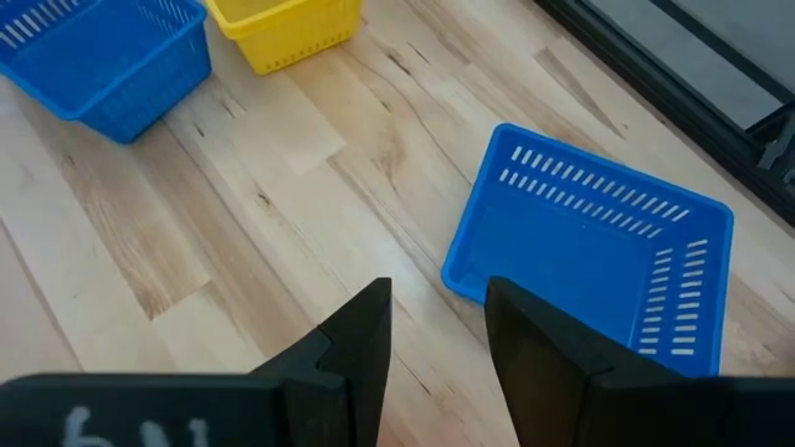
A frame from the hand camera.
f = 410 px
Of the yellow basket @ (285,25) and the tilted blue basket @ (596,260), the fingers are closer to the tilted blue basket.
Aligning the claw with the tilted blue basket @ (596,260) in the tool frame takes 0.125 m right and 0.066 m down.
